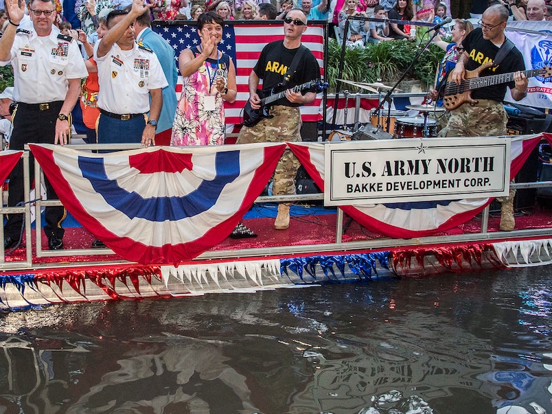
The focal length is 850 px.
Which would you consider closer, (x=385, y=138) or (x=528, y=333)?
(x=528, y=333)

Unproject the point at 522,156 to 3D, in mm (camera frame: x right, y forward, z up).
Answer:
(2219, 7937, 465)

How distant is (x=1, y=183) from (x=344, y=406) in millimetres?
2986

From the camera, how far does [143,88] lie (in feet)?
23.7

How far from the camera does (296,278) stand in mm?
7395

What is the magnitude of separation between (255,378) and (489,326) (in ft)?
6.77

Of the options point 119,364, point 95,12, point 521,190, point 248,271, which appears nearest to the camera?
point 119,364

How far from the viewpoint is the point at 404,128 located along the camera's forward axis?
31.0 feet

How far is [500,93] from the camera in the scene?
8.10 m

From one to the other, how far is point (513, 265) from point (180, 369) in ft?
12.1

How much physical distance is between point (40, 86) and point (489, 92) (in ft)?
13.5

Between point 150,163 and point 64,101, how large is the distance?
99cm

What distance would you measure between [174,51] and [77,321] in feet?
11.1

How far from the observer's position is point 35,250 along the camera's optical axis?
6.76m

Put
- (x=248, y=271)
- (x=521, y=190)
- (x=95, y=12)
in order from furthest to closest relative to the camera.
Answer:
(x=95, y=12)
(x=521, y=190)
(x=248, y=271)

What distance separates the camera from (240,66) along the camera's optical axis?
357 inches

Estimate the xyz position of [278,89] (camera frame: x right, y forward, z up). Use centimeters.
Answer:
(2, 764, 106)

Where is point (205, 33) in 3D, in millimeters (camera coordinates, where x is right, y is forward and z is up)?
(-610, 7282, 1511)

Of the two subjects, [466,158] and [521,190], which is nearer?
[466,158]

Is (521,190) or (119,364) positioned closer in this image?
(119,364)

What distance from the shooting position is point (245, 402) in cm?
553

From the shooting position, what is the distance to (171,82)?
7.99m

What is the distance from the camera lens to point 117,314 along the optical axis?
6.71 m
